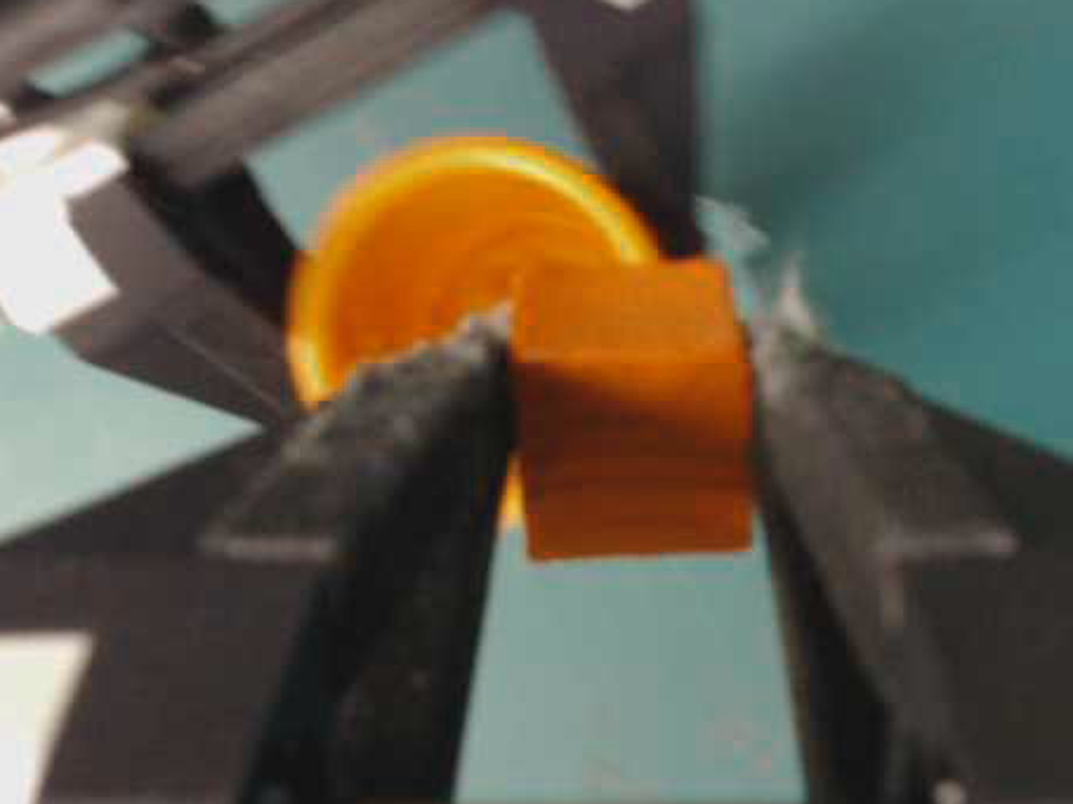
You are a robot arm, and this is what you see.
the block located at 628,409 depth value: 14.1 cm
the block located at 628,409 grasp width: 2.1 cm
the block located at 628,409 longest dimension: 3.0 cm
